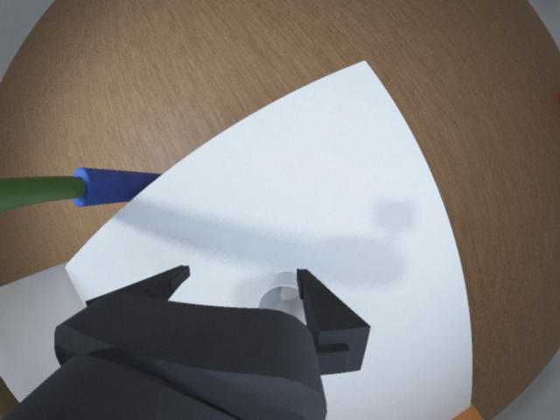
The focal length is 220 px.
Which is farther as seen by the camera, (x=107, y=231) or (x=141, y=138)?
(x=141, y=138)

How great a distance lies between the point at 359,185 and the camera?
342 millimetres

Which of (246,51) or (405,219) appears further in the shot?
(246,51)

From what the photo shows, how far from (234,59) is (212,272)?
1.030m

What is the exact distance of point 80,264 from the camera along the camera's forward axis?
39.4 centimetres

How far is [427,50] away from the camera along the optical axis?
0.842 m

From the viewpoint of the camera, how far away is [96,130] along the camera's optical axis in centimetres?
99.4

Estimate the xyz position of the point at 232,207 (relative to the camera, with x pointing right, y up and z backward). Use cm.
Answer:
(-7.8, 0.4, -35.6)

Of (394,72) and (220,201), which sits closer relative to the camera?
(220,201)

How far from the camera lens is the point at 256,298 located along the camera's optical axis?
370 mm

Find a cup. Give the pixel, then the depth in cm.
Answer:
[283,296], 36.2 cm

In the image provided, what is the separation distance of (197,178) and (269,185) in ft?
0.405

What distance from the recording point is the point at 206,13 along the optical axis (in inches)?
35.11

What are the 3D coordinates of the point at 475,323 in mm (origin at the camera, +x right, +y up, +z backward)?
(1367, -792, -976)

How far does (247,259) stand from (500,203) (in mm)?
1536

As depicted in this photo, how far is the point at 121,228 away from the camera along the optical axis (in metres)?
0.374

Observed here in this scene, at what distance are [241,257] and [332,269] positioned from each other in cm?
15.4

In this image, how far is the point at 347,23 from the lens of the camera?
861 millimetres
